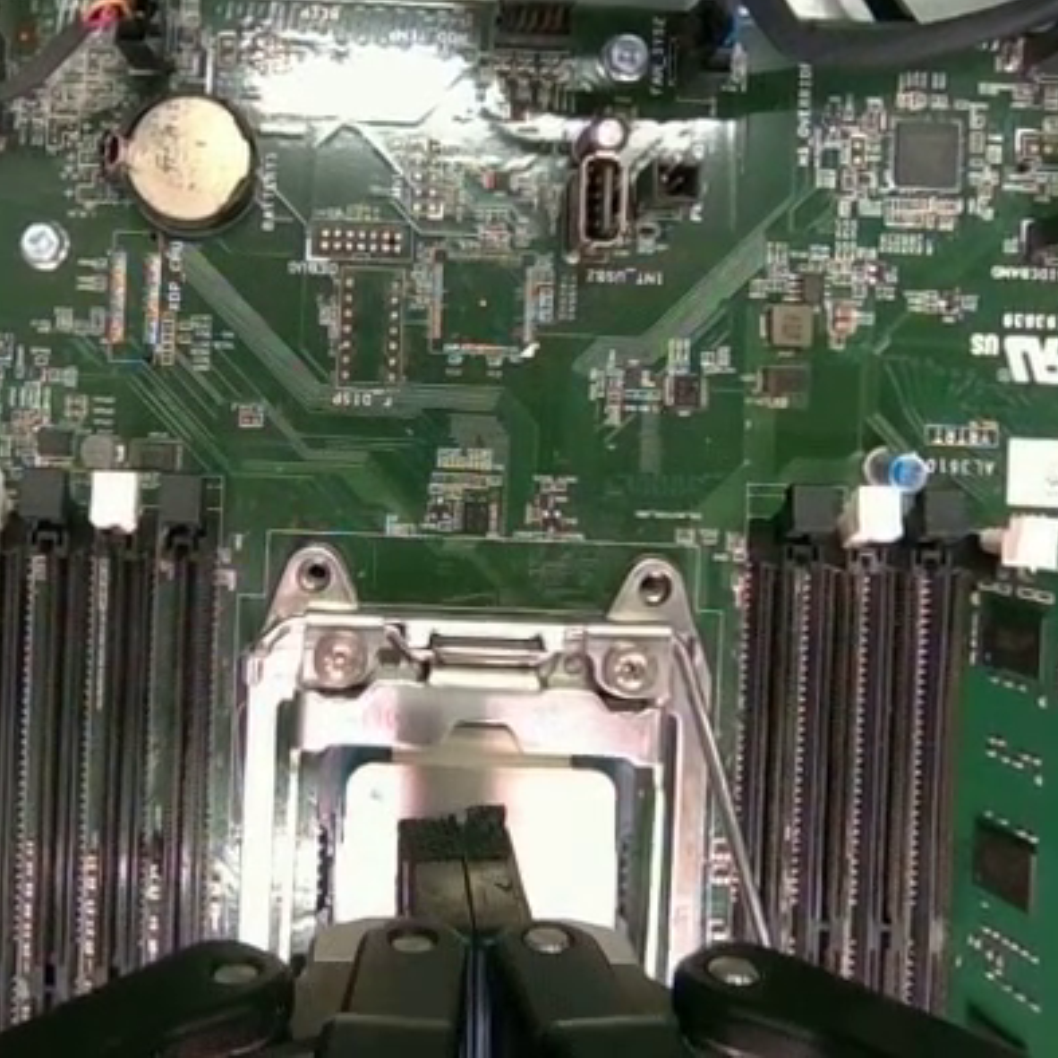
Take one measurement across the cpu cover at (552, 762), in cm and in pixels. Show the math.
Physical size ≈ 7.8 cm
Edge pixels: (243, 753), (720, 768)
Apparent size = sqrt((720 - 243)^2 + (768 - 753)^2) = 477 px
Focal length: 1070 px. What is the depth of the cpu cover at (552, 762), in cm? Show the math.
Distance from the camera = focal length * physical size / apparent size = 1070 * 7.8 / 477 = 17.5 cm
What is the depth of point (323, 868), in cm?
16.9
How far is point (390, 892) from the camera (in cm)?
15.9
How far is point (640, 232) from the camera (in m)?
0.177
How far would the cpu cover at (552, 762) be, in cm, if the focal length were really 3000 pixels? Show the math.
Distance from the camera = focal length * physical size / apparent size = 3000 * 7.8 / 477 = 49.1 cm
